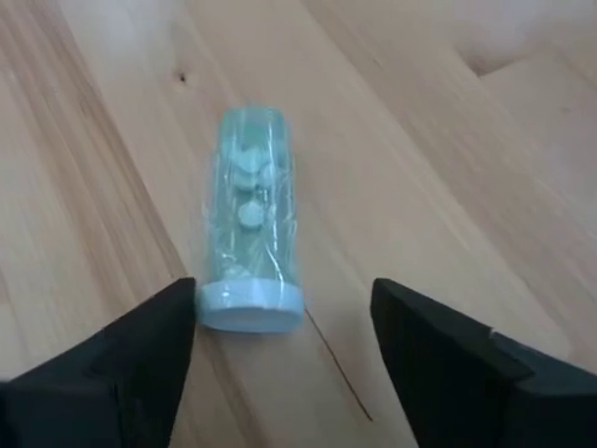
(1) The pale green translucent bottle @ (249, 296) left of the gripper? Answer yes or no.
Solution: yes
